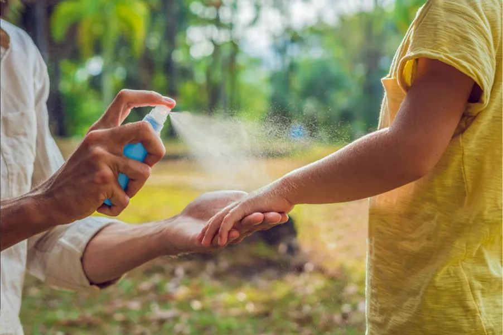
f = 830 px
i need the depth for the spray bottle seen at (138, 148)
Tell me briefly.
The range from the camera to the spray bottle seen at (138, 148) is 0.866 m.
